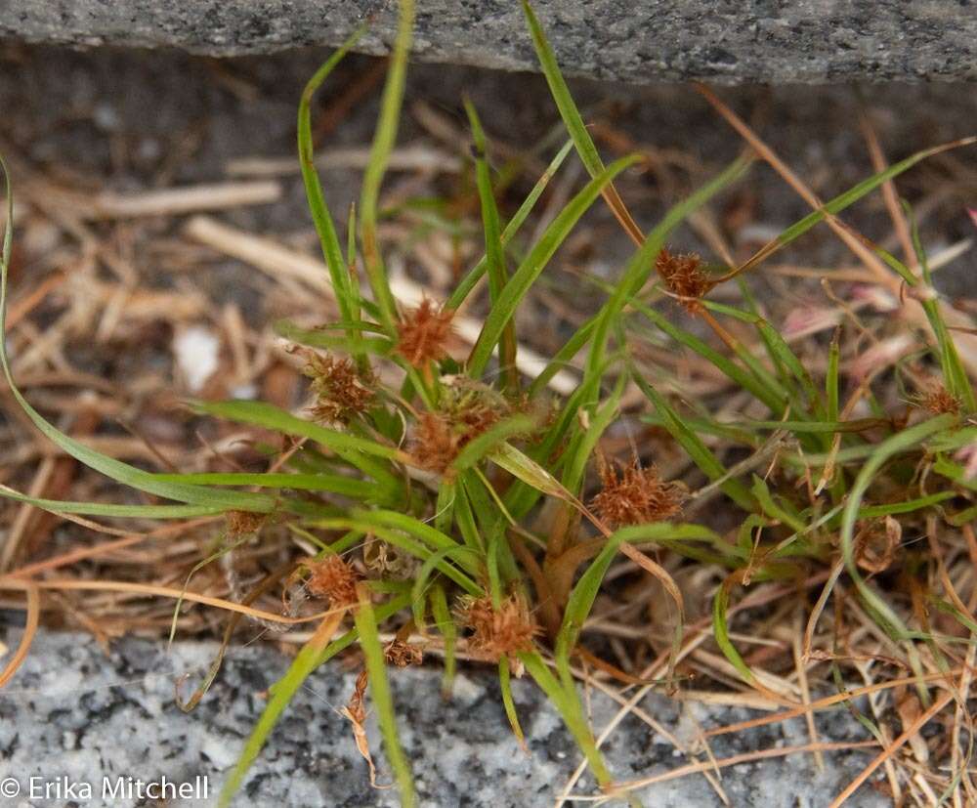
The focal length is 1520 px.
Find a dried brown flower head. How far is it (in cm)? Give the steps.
Position in the image: (455, 422)
Endpoints: (416, 459), (491, 389)
Span in the image = √((491 − 416)² + (459 − 389)²) = 103 px
Actual span ≈ 1.1 cm
Distance from the camera = focal length × actual span ÷ span in the image = 1520 × 1.1 ÷ 103 = 16.2 cm
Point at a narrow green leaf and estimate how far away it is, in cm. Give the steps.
Position in the image: (318, 198)
Endpoints: (316, 72), (354, 351)
Span in the image = √((354 − 316)² + (351 − 72)²) = 282 px
Actual span ≈ 3.0 cm
Distance from the camera = focal length × actual span ÷ span in the image = 1520 × 3.0 ÷ 282 = 16.2 cm
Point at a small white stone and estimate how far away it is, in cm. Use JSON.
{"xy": [195, 355], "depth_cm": 22.2}
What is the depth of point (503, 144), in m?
0.230
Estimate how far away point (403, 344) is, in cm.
15.1
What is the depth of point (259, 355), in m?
0.221
